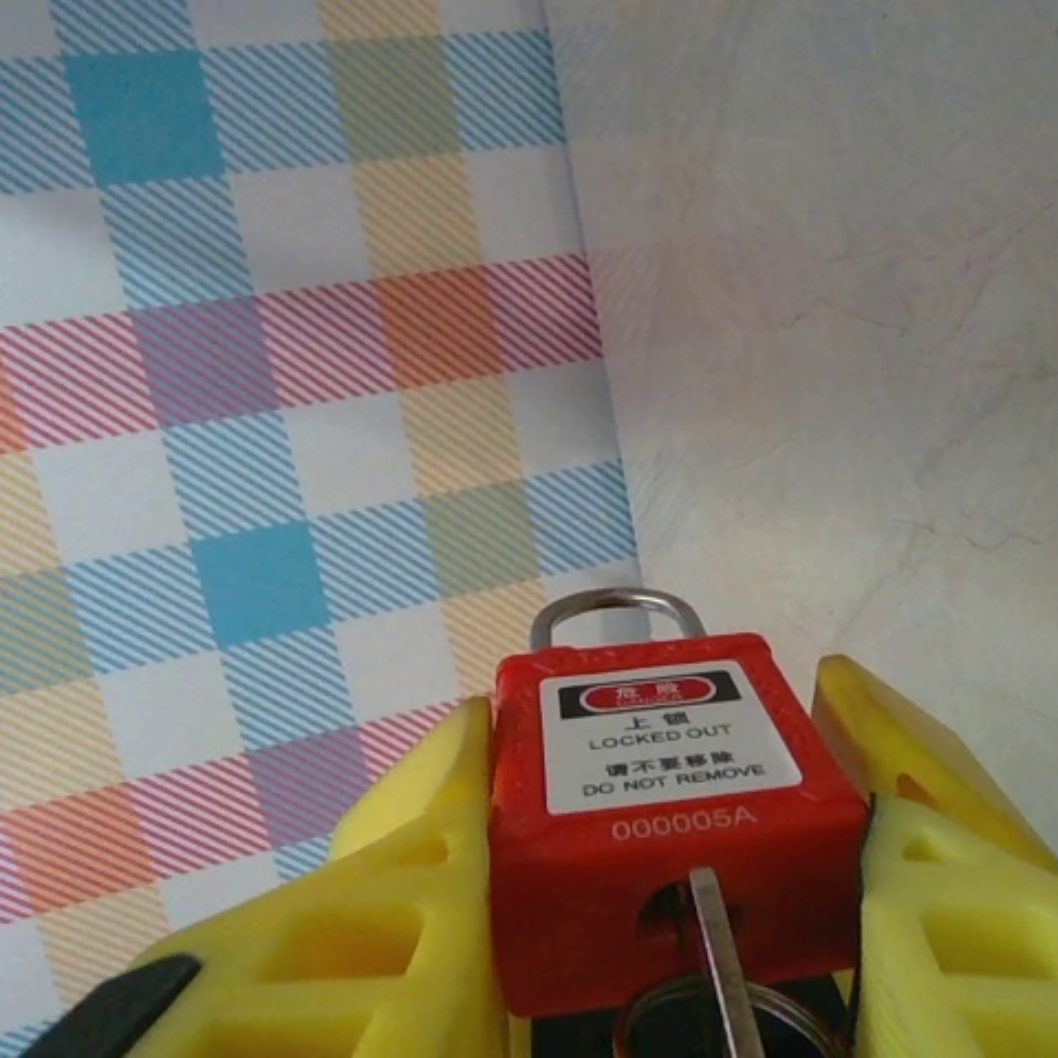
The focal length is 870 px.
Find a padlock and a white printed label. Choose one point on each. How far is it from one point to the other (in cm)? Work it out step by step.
Padlock: at (675, 849), depth ≈ 8.2 cm
White printed label: at (668, 739), depth ≈ 9.5 cm
Offset across the image ≈ 0.7 cm
Depth offset = 9.5 − 8.2 = 1.3 cm
Total distance = √(offset across the image² + depth offset²) = √(0.7² + 1.3²) = 1.5 cm
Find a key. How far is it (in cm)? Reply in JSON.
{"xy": [713, 926], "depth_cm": 7.9}
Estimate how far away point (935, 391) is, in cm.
27.5
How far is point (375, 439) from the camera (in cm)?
68.6
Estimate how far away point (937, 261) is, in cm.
26.0
